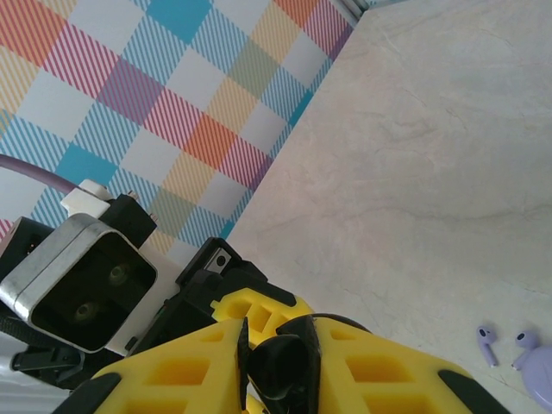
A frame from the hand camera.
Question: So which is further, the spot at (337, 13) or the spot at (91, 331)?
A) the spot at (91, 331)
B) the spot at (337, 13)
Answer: B) the spot at (337, 13)

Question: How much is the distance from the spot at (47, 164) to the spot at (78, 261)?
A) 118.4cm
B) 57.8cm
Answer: B) 57.8cm

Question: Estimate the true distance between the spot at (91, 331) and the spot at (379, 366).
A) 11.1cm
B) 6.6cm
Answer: A) 11.1cm

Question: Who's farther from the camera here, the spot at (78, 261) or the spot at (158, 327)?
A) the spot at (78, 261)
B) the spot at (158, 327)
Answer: B) the spot at (158, 327)

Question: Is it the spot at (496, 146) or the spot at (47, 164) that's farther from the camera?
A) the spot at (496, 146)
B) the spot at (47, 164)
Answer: B) the spot at (47, 164)

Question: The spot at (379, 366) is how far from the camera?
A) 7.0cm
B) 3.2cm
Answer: A) 7.0cm

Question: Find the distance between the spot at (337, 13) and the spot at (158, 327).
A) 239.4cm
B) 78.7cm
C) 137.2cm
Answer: B) 78.7cm

